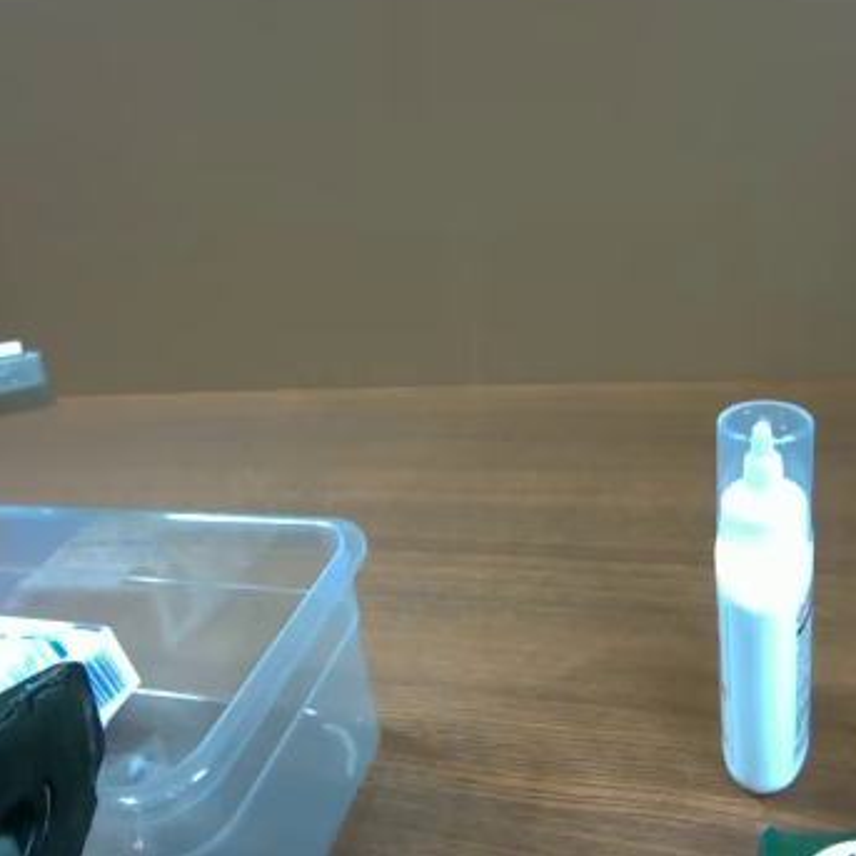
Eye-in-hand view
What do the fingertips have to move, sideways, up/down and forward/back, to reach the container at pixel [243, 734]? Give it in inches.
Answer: 2.9 inches left, 4.0 inches down, 3.6 inches forward.
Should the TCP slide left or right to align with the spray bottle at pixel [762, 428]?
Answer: Right.
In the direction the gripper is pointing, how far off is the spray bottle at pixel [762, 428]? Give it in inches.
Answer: About 6.0 inches.
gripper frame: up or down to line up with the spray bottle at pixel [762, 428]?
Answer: Down.
